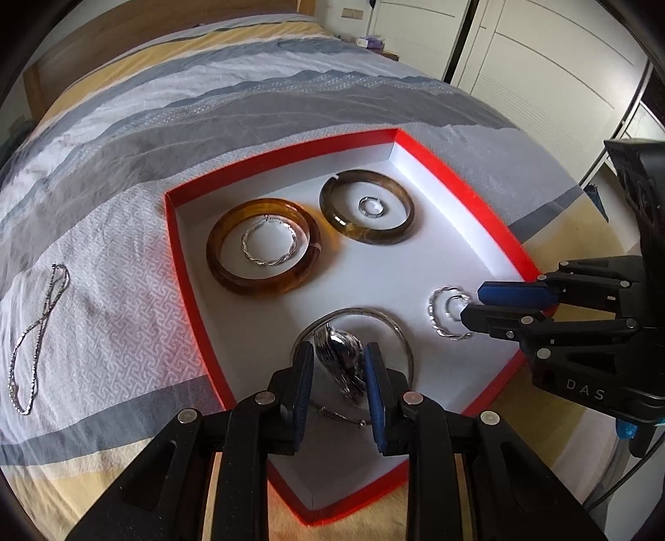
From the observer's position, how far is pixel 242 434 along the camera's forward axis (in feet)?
0.198

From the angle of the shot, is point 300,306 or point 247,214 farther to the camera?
point 247,214

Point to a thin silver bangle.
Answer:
(399,333)

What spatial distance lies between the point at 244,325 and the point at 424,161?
0.190 m

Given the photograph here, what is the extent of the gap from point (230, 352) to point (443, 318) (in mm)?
131

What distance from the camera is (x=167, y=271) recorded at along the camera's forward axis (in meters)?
0.142

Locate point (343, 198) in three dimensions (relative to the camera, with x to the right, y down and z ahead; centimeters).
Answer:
(0.4, -6.6, 19.1)

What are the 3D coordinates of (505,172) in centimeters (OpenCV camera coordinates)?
(22.3, -14.8, 26.5)

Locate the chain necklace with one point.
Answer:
(38, 333)

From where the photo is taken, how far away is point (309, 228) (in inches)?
6.47

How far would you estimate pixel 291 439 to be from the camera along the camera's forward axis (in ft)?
0.217

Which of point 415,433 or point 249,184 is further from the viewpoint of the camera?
point 249,184

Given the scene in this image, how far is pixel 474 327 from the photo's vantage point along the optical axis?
14.1 centimetres

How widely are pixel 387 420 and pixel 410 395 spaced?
0.039 feet

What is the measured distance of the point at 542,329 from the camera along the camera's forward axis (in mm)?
92

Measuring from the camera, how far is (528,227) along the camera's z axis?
0.216 meters

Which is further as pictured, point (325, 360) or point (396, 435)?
point (325, 360)

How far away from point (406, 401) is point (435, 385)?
0.073m

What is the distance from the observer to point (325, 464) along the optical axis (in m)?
0.108

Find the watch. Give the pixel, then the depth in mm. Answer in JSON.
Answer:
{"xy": [341, 358], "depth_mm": 128}
